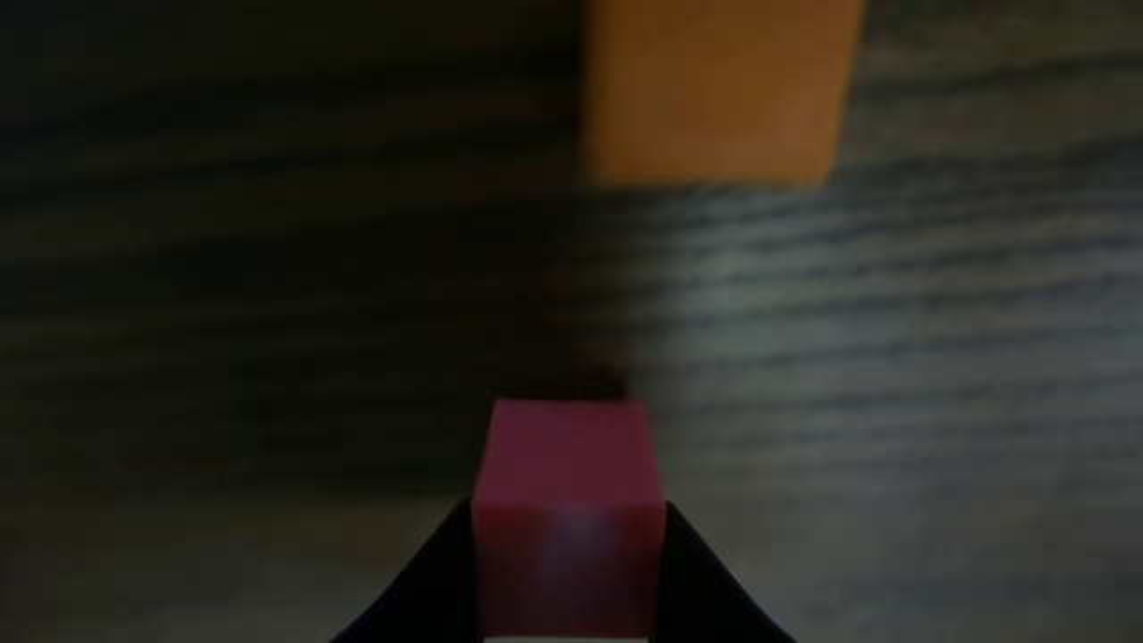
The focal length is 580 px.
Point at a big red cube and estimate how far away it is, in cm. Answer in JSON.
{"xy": [568, 508], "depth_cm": 7.6}
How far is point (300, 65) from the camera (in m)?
0.081
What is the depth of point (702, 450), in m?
0.111
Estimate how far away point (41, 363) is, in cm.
9.7
